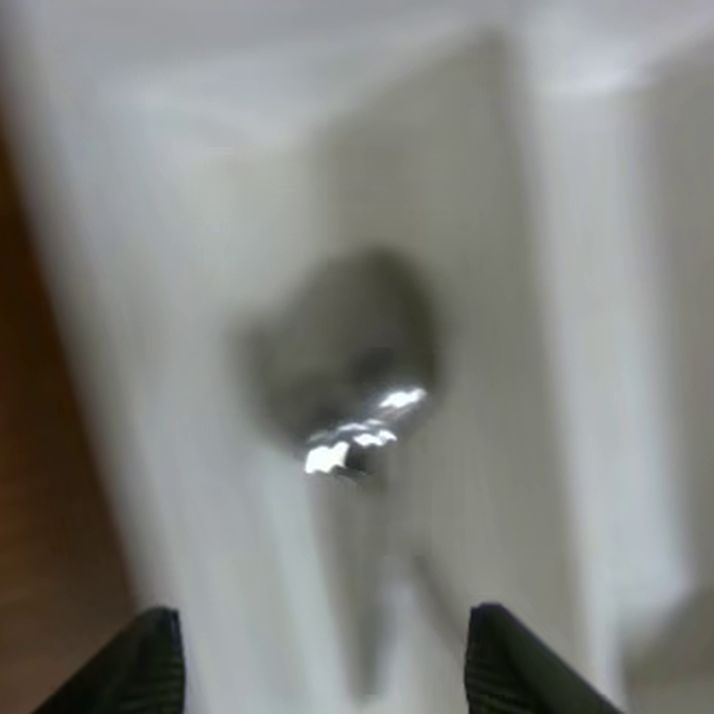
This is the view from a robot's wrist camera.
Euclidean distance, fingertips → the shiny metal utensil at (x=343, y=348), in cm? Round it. 10 centimetres
